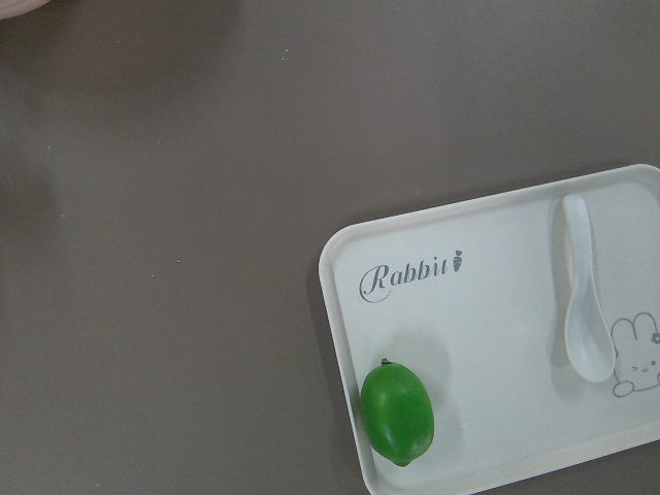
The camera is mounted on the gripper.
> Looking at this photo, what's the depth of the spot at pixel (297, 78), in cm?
37.9 centimetres
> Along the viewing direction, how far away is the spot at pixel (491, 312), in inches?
15.2 inches
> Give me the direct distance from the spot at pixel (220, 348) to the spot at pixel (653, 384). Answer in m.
0.357 metres
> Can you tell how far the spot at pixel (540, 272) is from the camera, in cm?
39.1 centimetres
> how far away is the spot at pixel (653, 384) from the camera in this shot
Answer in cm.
39.8 centimetres
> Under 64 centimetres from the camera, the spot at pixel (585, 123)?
Yes
